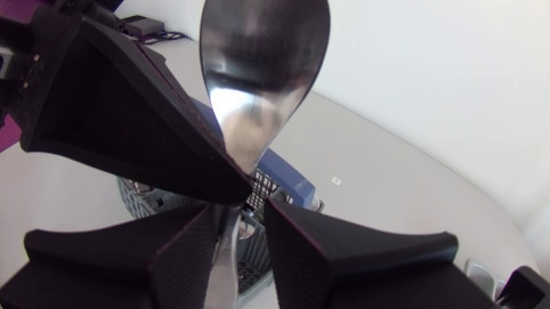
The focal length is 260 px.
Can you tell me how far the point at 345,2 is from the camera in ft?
1.828

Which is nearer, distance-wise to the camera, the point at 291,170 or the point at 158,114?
the point at 158,114

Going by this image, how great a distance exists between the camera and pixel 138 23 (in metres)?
0.866

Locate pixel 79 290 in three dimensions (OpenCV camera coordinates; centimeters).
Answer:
(-3.4, 2.6, 3.2)

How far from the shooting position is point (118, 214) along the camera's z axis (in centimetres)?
35.3

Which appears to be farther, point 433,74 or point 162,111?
point 433,74

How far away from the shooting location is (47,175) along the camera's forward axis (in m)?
0.359

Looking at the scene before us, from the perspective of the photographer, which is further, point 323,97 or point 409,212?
point 323,97

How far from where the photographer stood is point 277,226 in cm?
8.5

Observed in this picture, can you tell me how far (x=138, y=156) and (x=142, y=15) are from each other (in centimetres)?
131.3

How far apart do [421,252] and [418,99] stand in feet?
2.150

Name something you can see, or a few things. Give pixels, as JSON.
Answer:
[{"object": "spoon", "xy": [265, 46]}, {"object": "basket", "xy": [273, 189]}]

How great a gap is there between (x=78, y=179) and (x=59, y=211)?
7.7cm

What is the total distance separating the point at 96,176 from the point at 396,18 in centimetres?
72.7

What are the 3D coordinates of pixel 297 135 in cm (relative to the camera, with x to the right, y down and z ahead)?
(5.0, -4.3, 58.1)

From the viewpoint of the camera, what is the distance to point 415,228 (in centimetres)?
43.7

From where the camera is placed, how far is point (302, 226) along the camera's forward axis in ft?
0.224

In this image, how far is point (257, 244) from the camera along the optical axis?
10.63 inches
